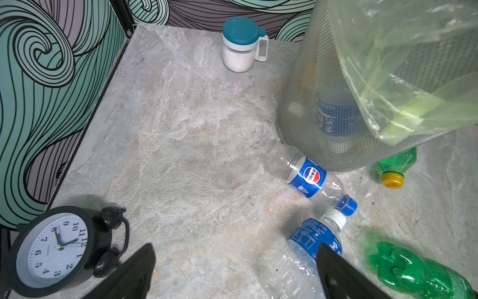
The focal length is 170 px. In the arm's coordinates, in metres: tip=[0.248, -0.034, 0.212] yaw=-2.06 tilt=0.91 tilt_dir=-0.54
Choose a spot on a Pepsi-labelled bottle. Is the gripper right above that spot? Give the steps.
Pepsi-labelled bottle: at (291, 166)
Spot straight below the gripper: (226, 243)
Gap right in the image ≈ 0.107 m
Gap up in the image ≈ 0.109 m
Image right, in the arm's axes = (cos(yaw), sin(yaw)) = (cos(-2.06), sin(-2.06)) = (-0.470, -0.883)
Image up, in the arm's axes = (-sin(yaw), cos(yaw)) = (0.883, -0.470)
Move = gap right × image right + gap up × image up = 0.107 × (-0.470, -0.883) + 0.109 × (0.883, -0.470) = (0.046, -0.146) m
Target = tip + move = (0.248, -0.034) + (0.046, -0.146) = (0.294, -0.180) m
Distance to move = √(0.046² + (-0.146)²) = 0.153 m
Lined up (within 0.02 m)? 0.153 ≥ 0.02, so no
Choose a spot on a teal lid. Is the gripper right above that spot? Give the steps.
Teal lid: at (241, 31)
Spot straight below the gripper: (226, 243)
Gap right in the image ≈ 0.025 m
Gap up in the image ≈ 0.395 m
Image right, in the arm's axes = (cos(yaw), sin(yaw)) = (cos(-2.06), sin(-2.06)) = (-0.470, -0.883)
Image up, in the arm's axes = (-sin(yaw), cos(yaw)) = (0.883, -0.470)
Move = gap right × image right + gap up × image up = 0.025 × (-0.470, -0.883) + 0.395 × (0.883, -0.470) = (0.337, -0.208) m
Target = tip + move = (0.248, -0.034) + (0.337, -0.208) = (0.585, -0.242) m
Distance to move = √(0.337² + (-0.208)²) = 0.396 m
Lined up (within 0.02 m)? 0.396 ≥ 0.02, so no
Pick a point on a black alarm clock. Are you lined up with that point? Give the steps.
Black alarm clock: at (60, 251)
Spot straight below the gripper: (226, 243)
Gap right in the image ≈ -0.236 m
Gap up in the image ≈ -0.006 m
Image right, in the arm's axes = (cos(yaw), sin(yaw)) = (cos(-2.06), sin(-2.06)) = (-0.470, -0.883)
Image up, in the arm's axes = (-sin(yaw), cos(yaw)) = (0.883, -0.470)
Move = gap right × image right + gap up × image up = -0.236 × (-0.470, -0.883) + (-0.006) × (0.883, -0.470) = (0.106, 0.211) m
Target = tip + move = (0.248, -0.034) + (0.106, 0.211) = (0.354, 0.177) m
Distance to move = √(0.106² + 0.211²) = 0.236 m
Lined up (within 0.02 m)? 0.236 ≥ 0.02, so no
